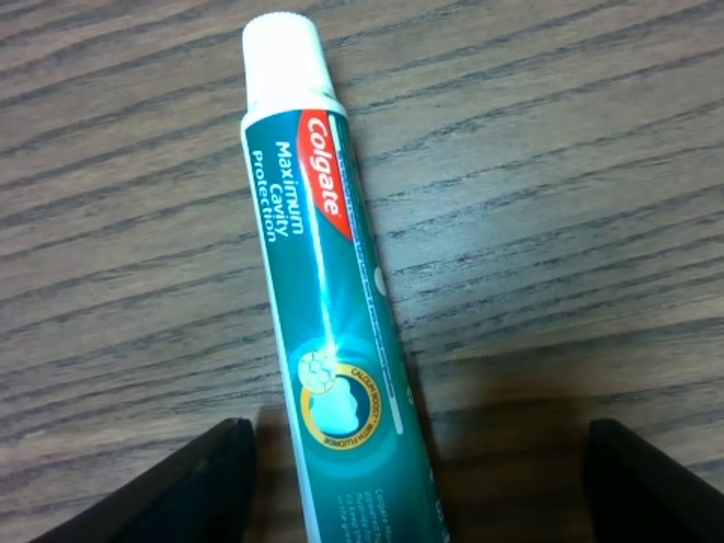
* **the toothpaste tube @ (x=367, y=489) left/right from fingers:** 0.007 m left.
